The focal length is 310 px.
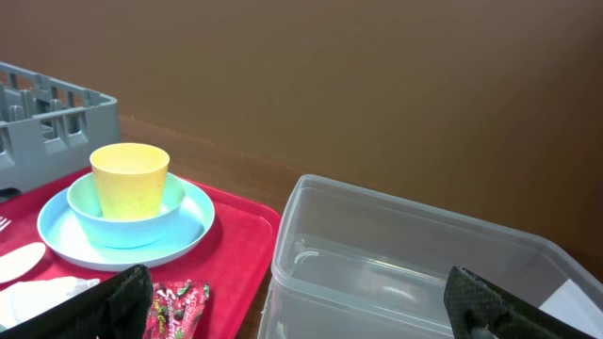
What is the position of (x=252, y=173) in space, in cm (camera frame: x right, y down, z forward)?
(-8.8, 1.0, 57.6)

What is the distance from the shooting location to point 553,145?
53.2 cm

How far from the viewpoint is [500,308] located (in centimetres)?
7.0

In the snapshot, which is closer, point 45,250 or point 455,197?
point 45,250

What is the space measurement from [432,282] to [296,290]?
0.859 ft

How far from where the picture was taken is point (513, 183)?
0.57 meters

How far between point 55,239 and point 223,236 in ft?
0.57

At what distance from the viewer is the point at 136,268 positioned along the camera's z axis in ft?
0.29

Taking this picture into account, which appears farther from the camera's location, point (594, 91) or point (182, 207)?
point (594, 91)

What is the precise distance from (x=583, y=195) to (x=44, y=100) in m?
0.96

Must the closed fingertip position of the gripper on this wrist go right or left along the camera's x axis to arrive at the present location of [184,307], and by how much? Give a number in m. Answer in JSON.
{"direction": "left", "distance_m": 0.105}

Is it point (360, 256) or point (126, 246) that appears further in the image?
point (360, 256)

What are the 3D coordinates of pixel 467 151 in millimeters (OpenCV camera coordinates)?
(316, -32, 568)

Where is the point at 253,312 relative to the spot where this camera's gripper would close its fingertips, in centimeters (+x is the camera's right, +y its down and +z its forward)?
(-4.3, 10.4, 19.9)

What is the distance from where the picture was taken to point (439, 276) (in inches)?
15.45

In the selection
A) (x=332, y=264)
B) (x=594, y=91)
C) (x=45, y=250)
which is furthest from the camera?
(x=594, y=91)

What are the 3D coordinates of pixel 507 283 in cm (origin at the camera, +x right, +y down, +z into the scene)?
(25.9, 14.3, 37.5)

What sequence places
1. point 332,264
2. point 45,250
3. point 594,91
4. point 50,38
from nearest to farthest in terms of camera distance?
point 45,250 < point 332,264 < point 594,91 < point 50,38

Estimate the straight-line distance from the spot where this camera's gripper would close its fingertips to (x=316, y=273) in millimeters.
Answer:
287

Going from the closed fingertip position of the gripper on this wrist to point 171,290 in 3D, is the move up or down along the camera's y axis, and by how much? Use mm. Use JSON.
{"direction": "down", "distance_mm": 82}

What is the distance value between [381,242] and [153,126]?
0.55 meters

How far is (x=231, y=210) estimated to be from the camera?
0.45 m

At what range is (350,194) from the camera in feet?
1.20

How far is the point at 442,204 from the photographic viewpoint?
2.028 ft

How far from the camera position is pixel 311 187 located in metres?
0.36

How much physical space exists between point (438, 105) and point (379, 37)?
0.16 metres

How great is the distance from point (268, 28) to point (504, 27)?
0.39 metres
